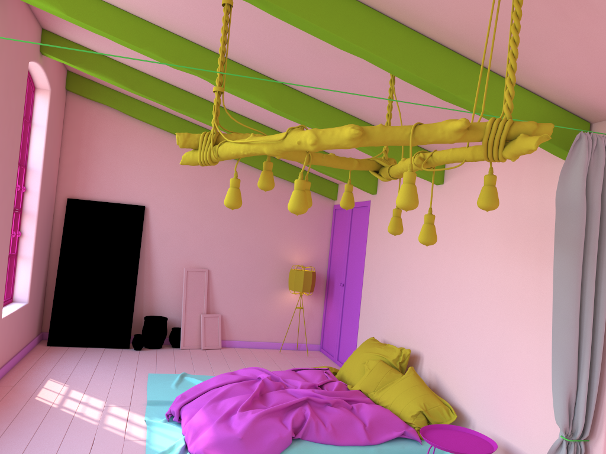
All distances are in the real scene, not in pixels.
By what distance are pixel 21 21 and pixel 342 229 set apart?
532 cm

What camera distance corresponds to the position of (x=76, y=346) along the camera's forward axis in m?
7.75

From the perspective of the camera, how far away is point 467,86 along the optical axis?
11.4 ft

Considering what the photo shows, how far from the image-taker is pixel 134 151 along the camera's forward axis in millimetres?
8350

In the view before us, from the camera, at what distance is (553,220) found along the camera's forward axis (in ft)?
13.2

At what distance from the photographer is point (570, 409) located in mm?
3480

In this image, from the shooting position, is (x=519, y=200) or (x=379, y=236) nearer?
(x=519, y=200)

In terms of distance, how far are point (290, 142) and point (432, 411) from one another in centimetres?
336

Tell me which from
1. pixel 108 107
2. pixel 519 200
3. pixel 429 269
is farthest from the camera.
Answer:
pixel 108 107

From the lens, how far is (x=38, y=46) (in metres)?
6.21

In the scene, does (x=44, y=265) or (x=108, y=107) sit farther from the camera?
(x=108, y=107)

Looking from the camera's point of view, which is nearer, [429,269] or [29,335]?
[429,269]

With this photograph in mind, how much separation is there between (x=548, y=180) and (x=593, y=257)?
35.9 inches

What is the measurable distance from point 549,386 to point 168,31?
14.6ft

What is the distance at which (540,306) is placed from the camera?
13.3 ft

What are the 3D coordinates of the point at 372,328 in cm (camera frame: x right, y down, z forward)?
(94, 130, 711)

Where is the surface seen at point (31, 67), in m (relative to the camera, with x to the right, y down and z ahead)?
(-3.37, -2.06, 6.49)

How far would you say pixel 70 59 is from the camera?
6.37m

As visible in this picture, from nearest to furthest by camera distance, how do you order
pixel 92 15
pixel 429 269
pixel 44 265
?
pixel 92 15 → pixel 429 269 → pixel 44 265

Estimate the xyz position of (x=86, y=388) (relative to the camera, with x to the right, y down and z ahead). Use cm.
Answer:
(-245, 175, 592)

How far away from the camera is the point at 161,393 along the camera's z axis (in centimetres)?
597

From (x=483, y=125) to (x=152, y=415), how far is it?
14.5 feet

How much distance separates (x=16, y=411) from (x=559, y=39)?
17.9ft
